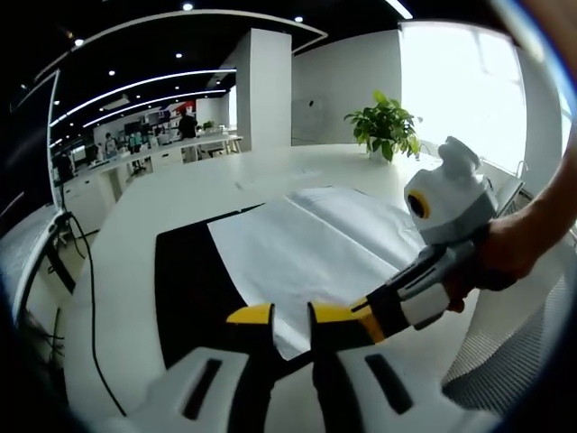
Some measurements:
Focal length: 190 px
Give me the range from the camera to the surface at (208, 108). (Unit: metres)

Its depth is about 5.532 m.

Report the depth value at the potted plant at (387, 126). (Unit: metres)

I'd say 0.726 m.

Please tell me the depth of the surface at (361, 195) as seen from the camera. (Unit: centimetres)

About 45.1 cm.

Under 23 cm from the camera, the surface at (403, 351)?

yes

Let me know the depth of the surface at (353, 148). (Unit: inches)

That's 50.4 in.

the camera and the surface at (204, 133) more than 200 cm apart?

yes

